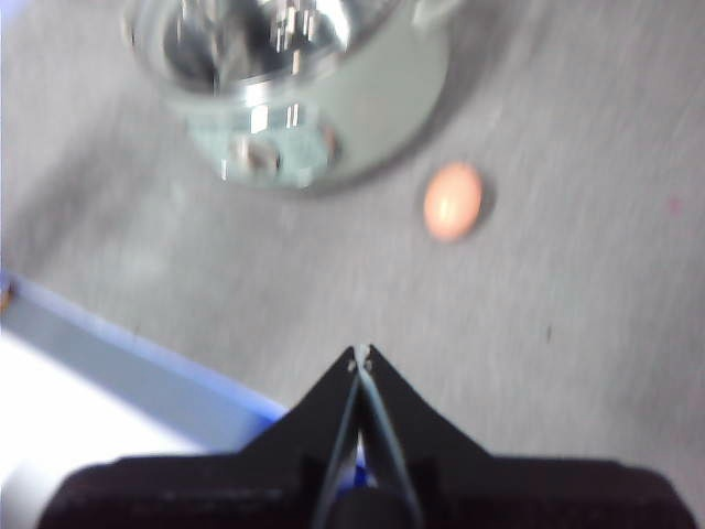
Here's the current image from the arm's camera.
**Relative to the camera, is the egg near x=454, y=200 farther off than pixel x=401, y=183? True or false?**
false

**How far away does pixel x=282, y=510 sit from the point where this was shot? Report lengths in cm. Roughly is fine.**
about 5 cm

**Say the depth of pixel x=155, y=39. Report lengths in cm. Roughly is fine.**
about 42 cm

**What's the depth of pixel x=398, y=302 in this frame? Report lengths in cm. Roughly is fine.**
about 39 cm

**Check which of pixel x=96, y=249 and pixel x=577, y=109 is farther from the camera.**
pixel x=96, y=249

